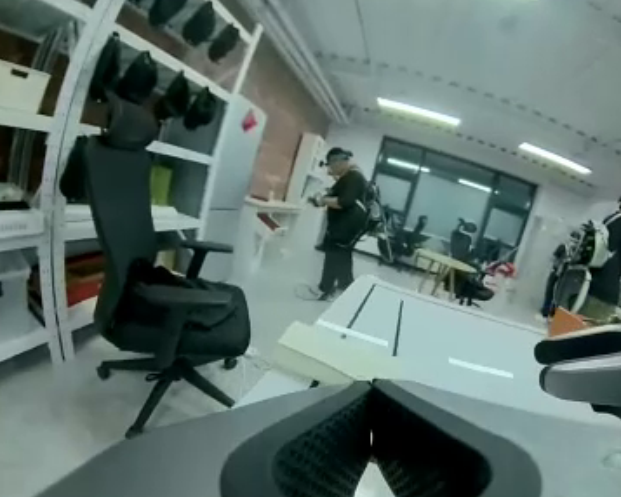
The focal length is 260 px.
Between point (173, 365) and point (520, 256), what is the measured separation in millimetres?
5528

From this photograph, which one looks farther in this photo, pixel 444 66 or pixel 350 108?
pixel 350 108

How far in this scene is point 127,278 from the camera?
84.5cm

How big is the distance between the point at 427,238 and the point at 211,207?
3897 mm

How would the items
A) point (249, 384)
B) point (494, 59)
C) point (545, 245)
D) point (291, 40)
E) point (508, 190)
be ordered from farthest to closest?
1. point (508, 190)
2. point (545, 245)
3. point (291, 40)
4. point (494, 59)
5. point (249, 384)

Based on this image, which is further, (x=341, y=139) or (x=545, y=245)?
(x=341, y=139)

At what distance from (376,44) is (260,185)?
226.0 centimetres

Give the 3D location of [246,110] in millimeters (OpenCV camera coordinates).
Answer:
(-506, -1013, 1843)

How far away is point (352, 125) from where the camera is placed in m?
4.801

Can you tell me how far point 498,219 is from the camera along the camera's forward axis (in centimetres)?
418.5

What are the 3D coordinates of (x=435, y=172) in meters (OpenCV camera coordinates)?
(2.324, -1.461, 4.455)

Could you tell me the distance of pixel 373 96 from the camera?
152.02 inches

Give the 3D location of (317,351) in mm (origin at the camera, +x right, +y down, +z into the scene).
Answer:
(5, 110, 271)

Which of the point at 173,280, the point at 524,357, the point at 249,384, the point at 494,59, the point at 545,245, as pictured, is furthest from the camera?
the point at 545,245

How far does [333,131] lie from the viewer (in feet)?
16.193

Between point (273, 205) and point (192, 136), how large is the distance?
1.240 m

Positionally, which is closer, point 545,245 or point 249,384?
point 249,384

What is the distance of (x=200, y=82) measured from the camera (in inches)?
52.26

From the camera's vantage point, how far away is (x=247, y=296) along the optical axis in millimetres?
2209

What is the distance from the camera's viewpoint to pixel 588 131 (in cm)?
198.8

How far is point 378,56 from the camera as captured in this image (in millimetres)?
2752

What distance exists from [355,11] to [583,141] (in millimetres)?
3382

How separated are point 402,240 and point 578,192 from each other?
3.780 metres
